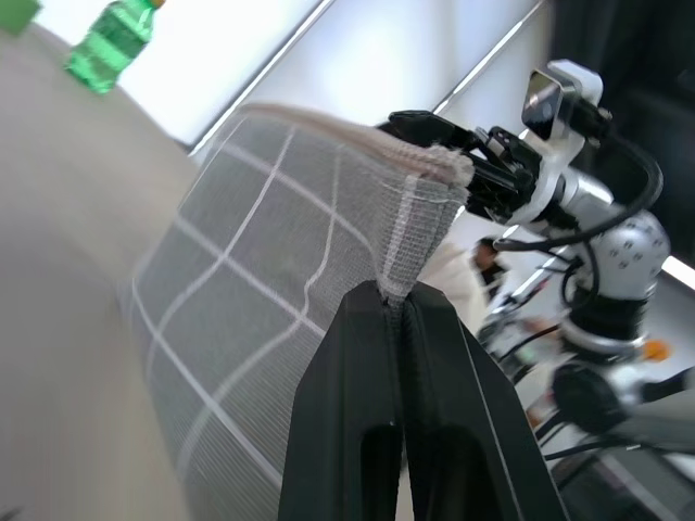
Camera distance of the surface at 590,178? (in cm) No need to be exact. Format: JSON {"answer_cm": 37}
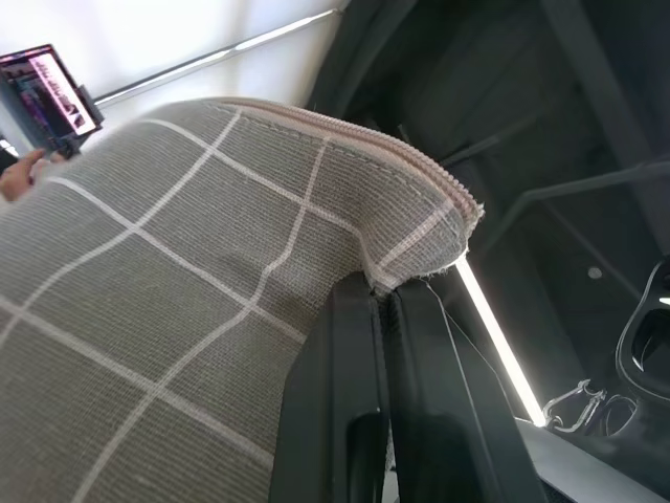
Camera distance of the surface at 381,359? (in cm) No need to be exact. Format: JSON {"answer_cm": 7}
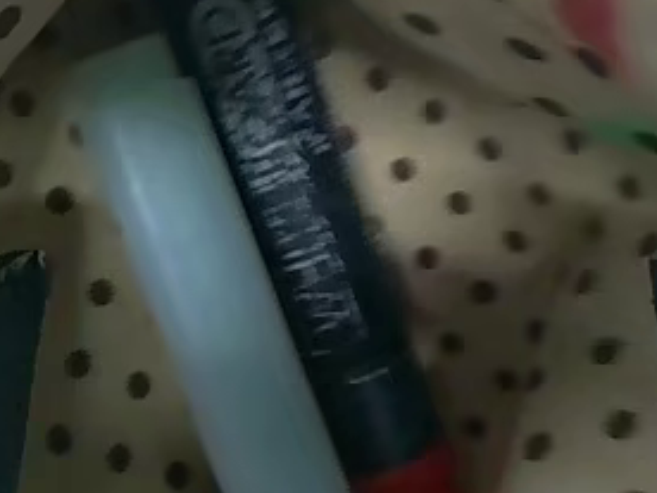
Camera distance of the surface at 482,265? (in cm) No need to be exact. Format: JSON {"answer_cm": 11}
